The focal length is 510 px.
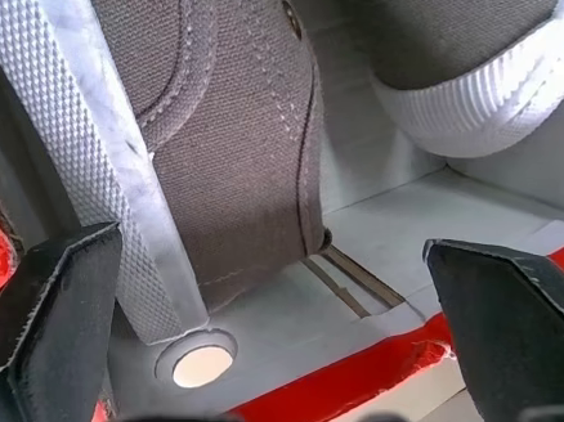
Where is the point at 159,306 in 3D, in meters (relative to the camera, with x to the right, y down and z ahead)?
(-0.027, 0.021, 0.111)

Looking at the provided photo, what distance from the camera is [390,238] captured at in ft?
0.535

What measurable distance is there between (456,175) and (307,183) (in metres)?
0.090

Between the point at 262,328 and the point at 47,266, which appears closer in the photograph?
the point at 47,266

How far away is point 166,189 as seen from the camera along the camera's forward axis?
11.0 centimetres

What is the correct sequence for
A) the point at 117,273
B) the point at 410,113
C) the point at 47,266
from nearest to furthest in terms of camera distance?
the point at 47,266 → the point at 117,273 → the point at 410,113

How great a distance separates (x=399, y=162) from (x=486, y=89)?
0.071 meters

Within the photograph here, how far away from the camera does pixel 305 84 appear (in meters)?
0.118

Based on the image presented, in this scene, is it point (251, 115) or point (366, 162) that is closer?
point (251, 115)

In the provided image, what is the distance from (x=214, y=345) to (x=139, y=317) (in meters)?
0.022

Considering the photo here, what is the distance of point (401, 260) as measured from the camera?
5.94 inches

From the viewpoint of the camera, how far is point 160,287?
108 mm

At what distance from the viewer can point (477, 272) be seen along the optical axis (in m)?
0.089

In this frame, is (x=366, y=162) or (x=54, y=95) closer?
(x=54, y=95)

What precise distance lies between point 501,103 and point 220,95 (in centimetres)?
6.6

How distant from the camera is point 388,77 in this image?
0.140 meters

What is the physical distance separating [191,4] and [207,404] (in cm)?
8.5

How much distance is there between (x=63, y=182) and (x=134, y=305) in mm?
33

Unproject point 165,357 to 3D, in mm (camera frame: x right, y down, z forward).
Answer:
(-28, 35, 118)

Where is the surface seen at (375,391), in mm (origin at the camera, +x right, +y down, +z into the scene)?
(21, 41, 115)

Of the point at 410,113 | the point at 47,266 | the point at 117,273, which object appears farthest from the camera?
the point at 410,113

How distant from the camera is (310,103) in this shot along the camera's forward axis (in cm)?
12.0

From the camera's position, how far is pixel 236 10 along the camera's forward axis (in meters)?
0.102
